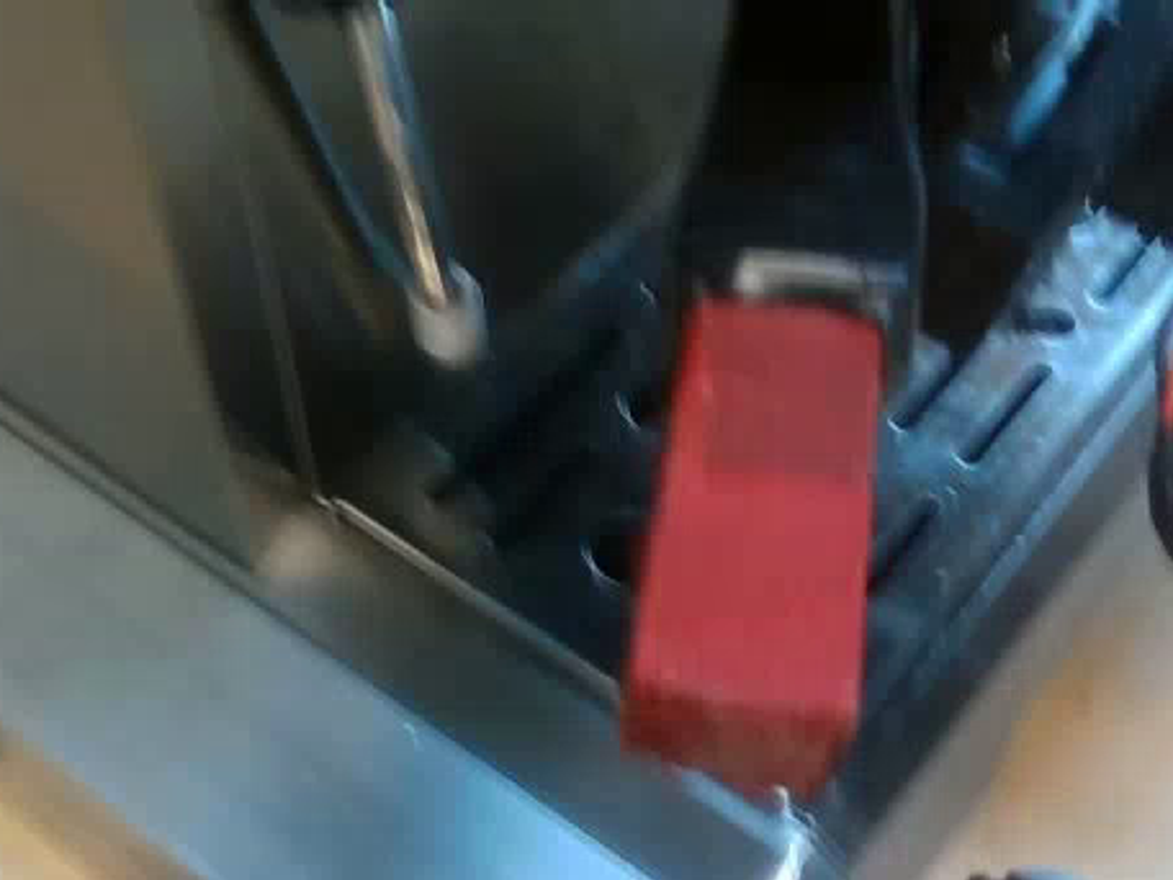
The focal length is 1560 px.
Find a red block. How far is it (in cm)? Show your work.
Position in the image: (749, 629)
Edges: (652, 534), (867, 558)
Size in pixels = sqrt((867 - 652)^2 + (558 - 534)^2) = 216 px
Real size: about 2.0 cm
Depth = focal length * real size / size in pixels = 1560 * 2.0 / 216 = 14.4 cm
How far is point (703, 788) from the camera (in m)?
0.28
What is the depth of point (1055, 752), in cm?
35.3
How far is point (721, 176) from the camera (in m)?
0.17
